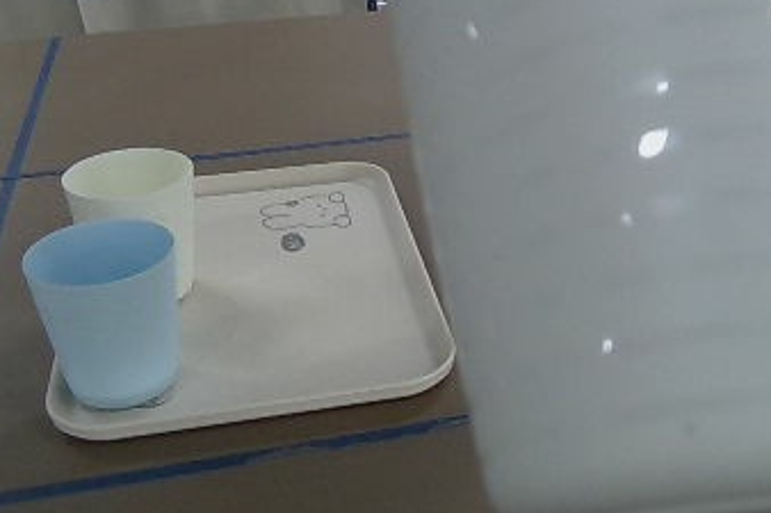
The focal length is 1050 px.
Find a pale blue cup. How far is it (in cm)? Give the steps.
Pixel: (87, 313)
Edges: (94, 221), (113, 409)
Apparent span = √((113 - 94)² + (409 - 221)²) = 189 px
True span ≈ 10.3 cm
Distance = focal length × true span / apparent span = 1050 × 10.3 / 189 = 57.2 cm
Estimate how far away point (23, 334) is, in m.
0.645
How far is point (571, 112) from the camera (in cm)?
15.5
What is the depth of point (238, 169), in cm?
85.5
